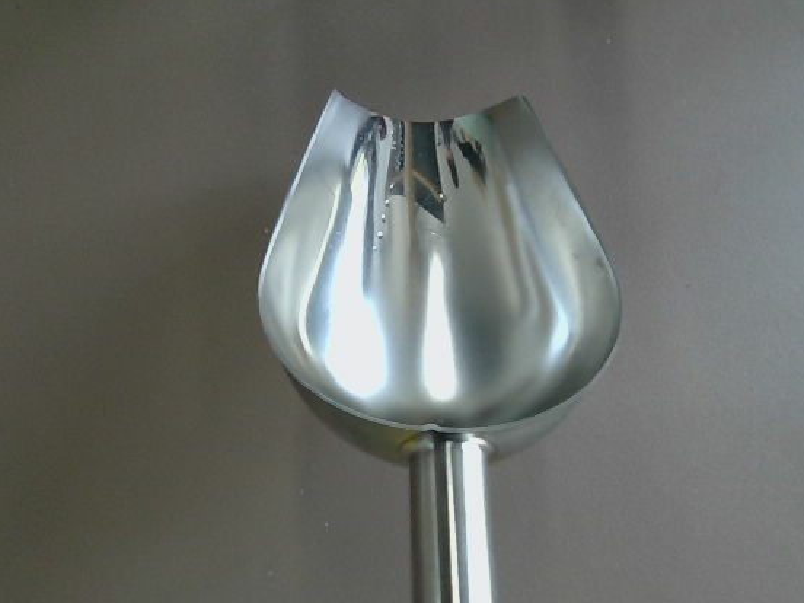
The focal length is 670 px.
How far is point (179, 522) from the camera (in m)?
0.27
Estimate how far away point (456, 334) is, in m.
0.15
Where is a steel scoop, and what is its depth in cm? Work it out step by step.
Pixel: (442, 302)
Edge pixels: (331, 425), (619, 298)
Size in pixels = sqrt((619 - 331)^2 + (425 - 298)^2) = 315 px
Physical size ≈ 7.3 cm
Depth = focal length * physical size / size in pixels = 670 * 7.3 / 315 = 15.5 cm
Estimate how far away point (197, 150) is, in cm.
28.5
